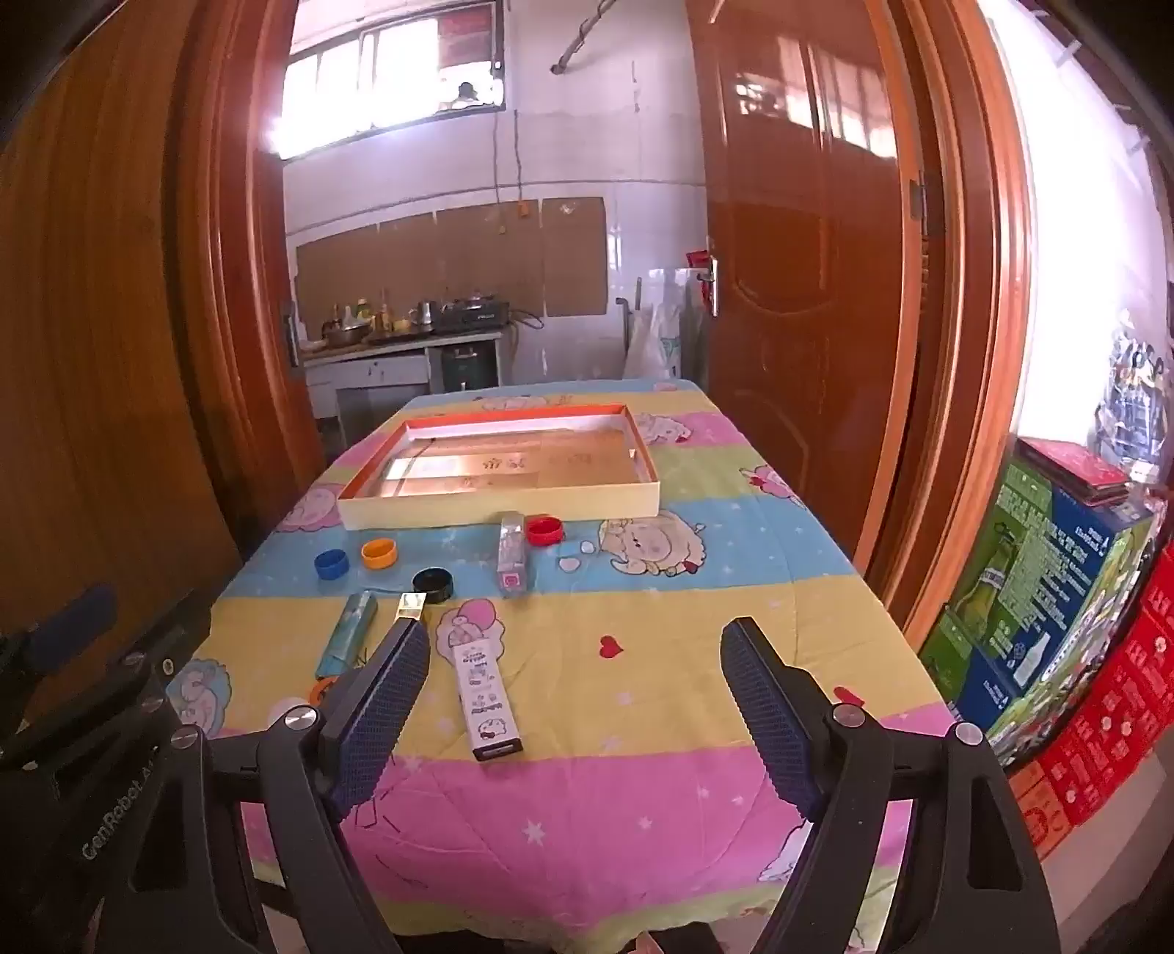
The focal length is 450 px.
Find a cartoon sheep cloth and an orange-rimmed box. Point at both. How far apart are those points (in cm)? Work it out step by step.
Cartoon sheep cloth: pixel (658, 544), depth ~ 36.1 cm
Orange-rimmed box: pixel (564, 461), depth ~ 49.4 cm
Difference across the image ~ 11.2 cm
Depth difference = 49.4 - 36.1 = 13.3 cm
Straight-line distance = sqrt(difference across the image**2 + depth difference**2) = sqrt(11.2**2 + 13.3**2) = 17.4 cm
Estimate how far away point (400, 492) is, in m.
0.450
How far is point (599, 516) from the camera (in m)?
0.397
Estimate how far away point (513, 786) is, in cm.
18.4
